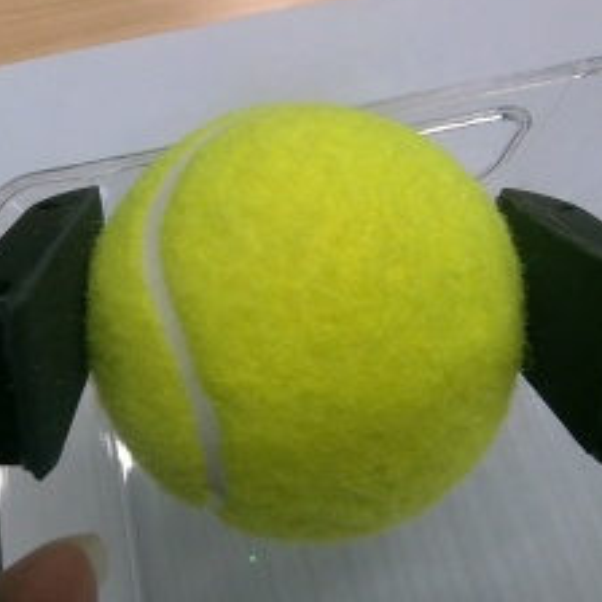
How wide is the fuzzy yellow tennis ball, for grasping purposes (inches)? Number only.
2.7
